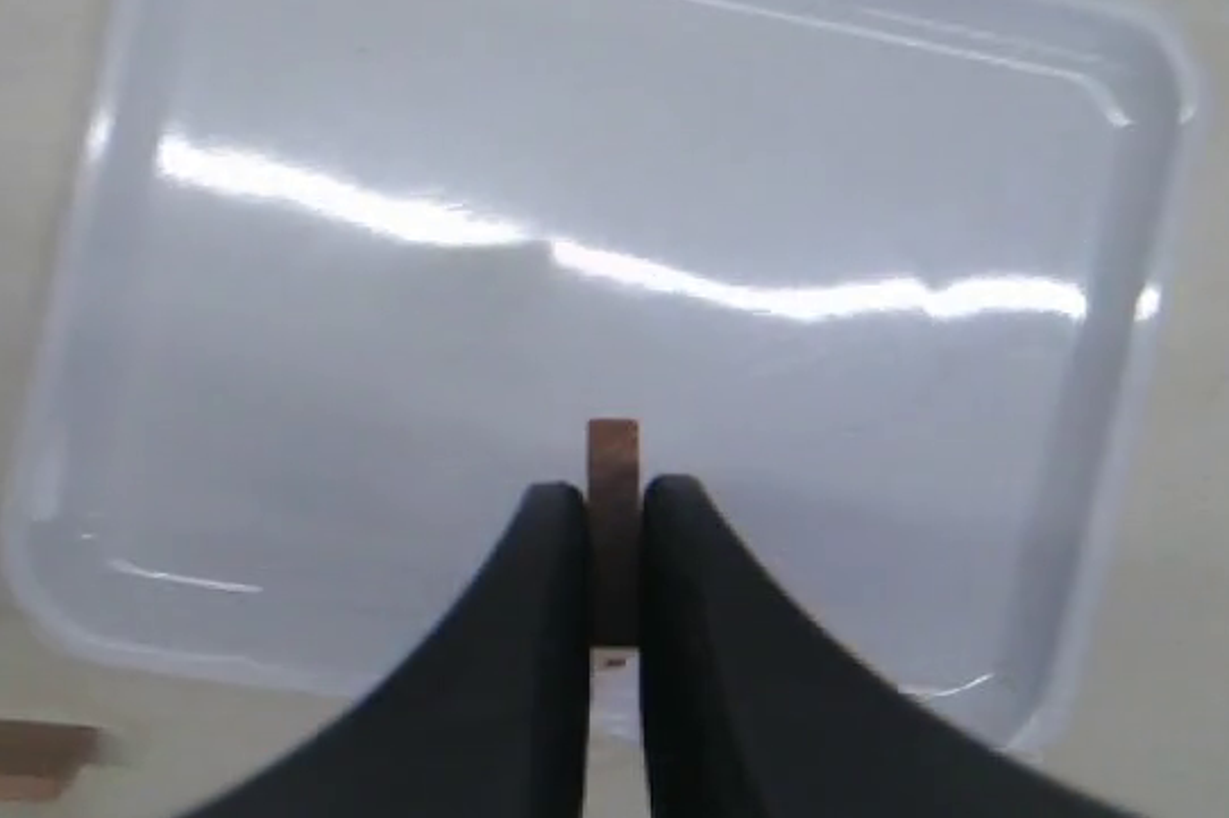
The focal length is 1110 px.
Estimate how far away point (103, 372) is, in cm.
26.2
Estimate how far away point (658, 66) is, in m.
0.270
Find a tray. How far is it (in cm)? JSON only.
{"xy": [484, 155], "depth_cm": 26.8}
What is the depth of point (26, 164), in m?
0.259
